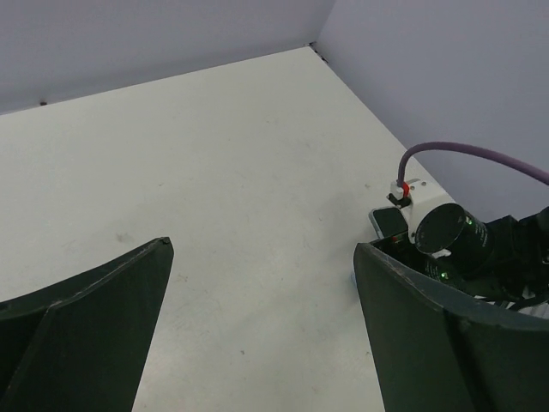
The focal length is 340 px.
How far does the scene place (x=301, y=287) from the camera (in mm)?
511

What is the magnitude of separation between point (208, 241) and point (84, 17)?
35.8 centimetres

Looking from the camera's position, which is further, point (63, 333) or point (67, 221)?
point (67, 221)

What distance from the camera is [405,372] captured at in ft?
0.305

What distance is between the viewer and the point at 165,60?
0.619 metres

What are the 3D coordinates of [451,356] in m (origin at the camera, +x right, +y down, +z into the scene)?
(0.037, 0.030, 0.069)

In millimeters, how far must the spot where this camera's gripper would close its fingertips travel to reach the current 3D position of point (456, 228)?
233

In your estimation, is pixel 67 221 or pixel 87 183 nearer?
pixel 67 221

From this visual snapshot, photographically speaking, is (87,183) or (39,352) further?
(87,183)

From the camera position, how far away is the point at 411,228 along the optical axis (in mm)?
378

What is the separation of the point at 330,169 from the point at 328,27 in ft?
1.378

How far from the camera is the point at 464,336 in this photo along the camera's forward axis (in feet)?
0.211

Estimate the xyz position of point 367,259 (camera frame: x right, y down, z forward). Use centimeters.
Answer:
(3.7, 1.9, 13.2)

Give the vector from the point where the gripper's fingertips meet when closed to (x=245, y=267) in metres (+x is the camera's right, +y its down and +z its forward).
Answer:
(-0.035, 0.068, 0.350)

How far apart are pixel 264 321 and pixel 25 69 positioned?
19.34 inches

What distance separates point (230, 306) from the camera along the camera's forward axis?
1.518ft

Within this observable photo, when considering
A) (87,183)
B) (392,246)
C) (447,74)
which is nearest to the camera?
(392,246)

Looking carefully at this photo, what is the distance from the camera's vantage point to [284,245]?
0.539m

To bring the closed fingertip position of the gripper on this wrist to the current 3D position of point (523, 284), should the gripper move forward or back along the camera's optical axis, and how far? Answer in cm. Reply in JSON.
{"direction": "forward", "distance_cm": 15.1}

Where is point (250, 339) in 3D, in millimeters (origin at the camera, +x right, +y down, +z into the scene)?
(-30, 173, 450)

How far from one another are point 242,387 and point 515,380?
0.419 metres

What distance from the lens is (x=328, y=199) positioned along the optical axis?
617 millimetres

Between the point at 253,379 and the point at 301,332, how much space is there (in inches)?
3.65

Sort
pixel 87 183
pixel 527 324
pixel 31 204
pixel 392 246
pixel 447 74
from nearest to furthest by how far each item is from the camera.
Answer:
pixel 527 324 → pixel 392 246 → pixel 31 204 → pixel 87 183 → pixel 447 74

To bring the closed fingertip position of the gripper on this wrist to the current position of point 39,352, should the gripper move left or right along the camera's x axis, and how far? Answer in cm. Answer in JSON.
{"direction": "left", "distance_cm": 4.3}

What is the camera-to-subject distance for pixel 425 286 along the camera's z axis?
3.73 inches

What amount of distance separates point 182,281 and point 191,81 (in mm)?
398
